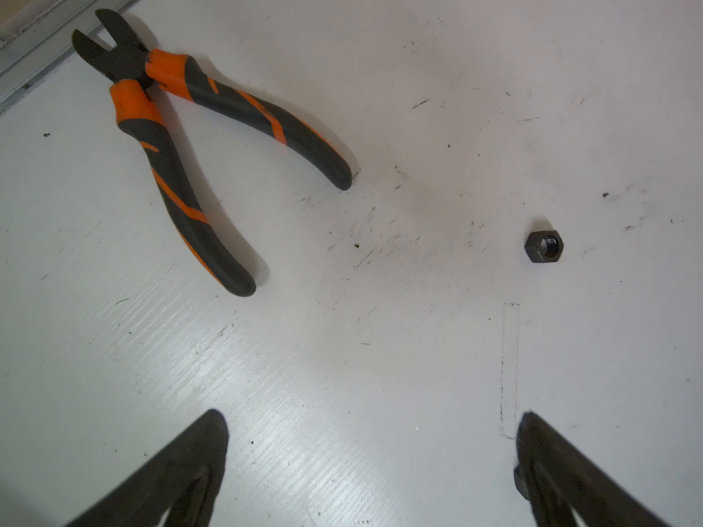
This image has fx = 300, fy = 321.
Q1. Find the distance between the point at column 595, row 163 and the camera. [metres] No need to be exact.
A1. 0.21

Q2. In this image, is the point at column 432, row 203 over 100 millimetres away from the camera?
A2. yes

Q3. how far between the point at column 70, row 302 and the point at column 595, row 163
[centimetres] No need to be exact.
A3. 35

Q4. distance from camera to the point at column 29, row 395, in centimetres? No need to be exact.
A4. 17

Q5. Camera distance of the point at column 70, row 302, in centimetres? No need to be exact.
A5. 17

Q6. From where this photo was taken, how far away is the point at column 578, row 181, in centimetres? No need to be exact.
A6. 20

